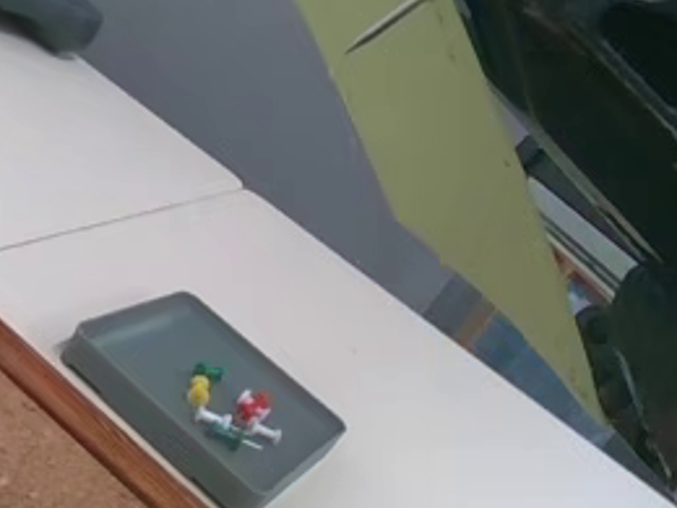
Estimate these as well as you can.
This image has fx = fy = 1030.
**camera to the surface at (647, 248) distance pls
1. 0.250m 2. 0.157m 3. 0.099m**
3. 0.099m

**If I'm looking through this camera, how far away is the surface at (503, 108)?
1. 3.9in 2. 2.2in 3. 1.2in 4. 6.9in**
1. 3.9in

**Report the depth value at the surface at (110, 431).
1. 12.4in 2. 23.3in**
1. 12.4in

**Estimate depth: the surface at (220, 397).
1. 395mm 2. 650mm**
1. 395mm

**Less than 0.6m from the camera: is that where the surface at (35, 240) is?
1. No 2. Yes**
2. Yes

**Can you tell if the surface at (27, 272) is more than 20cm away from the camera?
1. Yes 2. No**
1. Yes

